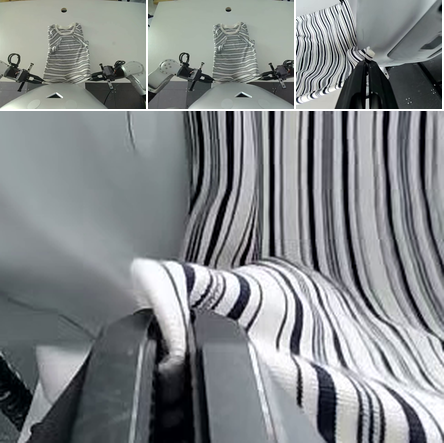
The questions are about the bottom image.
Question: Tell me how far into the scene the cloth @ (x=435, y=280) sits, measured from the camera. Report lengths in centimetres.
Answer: about 21.1 centimetres

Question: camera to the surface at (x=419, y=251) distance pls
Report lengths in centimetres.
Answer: about 21.9 centimetres

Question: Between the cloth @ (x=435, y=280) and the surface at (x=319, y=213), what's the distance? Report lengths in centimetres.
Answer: about 5.9 centimetres

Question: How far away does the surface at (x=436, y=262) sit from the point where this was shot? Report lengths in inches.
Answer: about 8.5 inches

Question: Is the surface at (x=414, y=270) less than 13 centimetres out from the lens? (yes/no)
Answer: no

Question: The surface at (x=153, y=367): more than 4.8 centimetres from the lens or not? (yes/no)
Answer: yes

